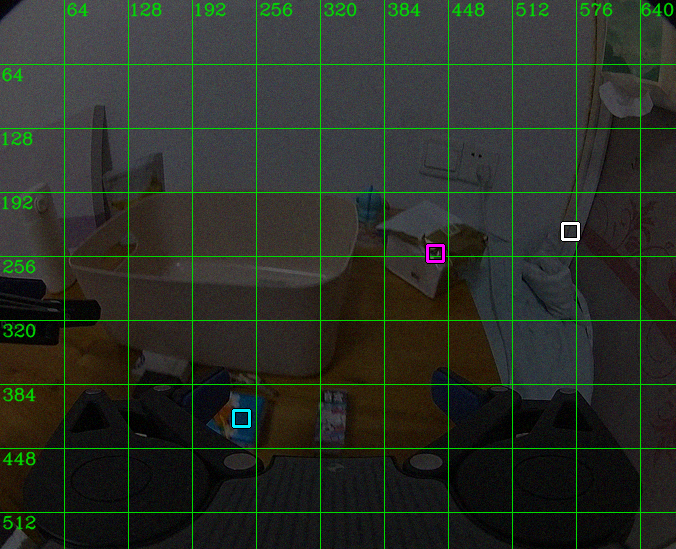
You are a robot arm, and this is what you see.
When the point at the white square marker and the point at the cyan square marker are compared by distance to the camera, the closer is the point at the cyan square marker.
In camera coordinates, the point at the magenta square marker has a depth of 388 millimetres.
